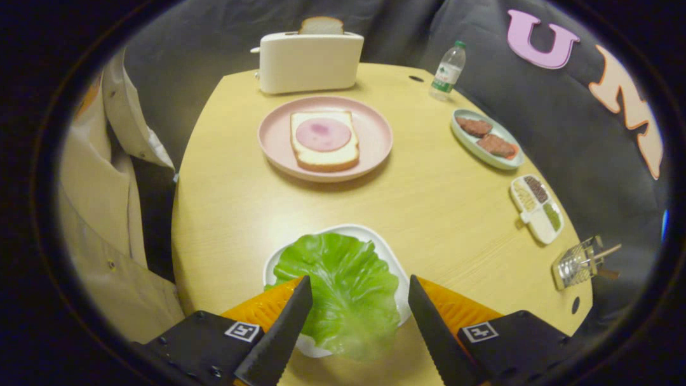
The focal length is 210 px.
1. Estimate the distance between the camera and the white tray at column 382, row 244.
The photo places the white tray at column 382, row 244 at a depth of 8 inches.
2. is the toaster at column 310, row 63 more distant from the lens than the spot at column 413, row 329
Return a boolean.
True
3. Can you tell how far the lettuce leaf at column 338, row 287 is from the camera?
The camera is separated from the lettuce leaf at column 338, row 287 by 6 inches.
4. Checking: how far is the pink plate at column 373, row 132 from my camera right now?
The pink plate at column 373, row 132 appears at a camera distance of 13 inches.
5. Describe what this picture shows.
A gripper reaches toward green lettuce on a white plate, on a table that also holds a pink plate of bread with a pink slice on top, a toaster, a bottle and other food.
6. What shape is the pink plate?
The pink plate is round.
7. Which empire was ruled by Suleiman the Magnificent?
The Ottoman Empire
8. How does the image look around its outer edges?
The edges are dark and curved, as in a picture taken through a fisheye lens.
